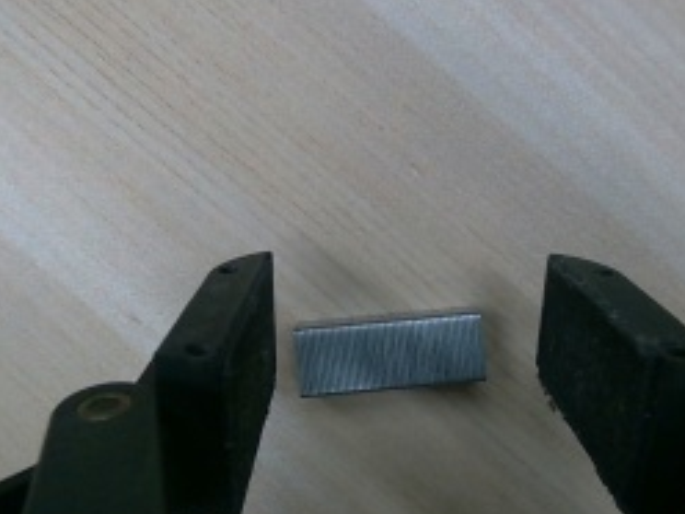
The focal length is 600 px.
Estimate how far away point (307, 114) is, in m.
0.117
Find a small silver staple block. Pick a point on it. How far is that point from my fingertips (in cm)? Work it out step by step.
Where the fingertips would meet: pixel (405, 297), depth: about 11.2 cm
Small silver staple block: pixel (396, 352), depth: about 10.8 cm
Forward = object depth - fingertip depth = 10.8 - 11.2 = -0.4 cm
Right of the fingertips: about -0.2 cm
Down from the fingertips: about 1.0 cm
Straight-line distance = sqrt(forward^2 + right^2 + down^2) = sqrt((-0.4)^2 + (-0.2)^2 + 1.0^2) = 1.1 cm
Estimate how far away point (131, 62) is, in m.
0.117
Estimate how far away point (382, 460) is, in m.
0.118
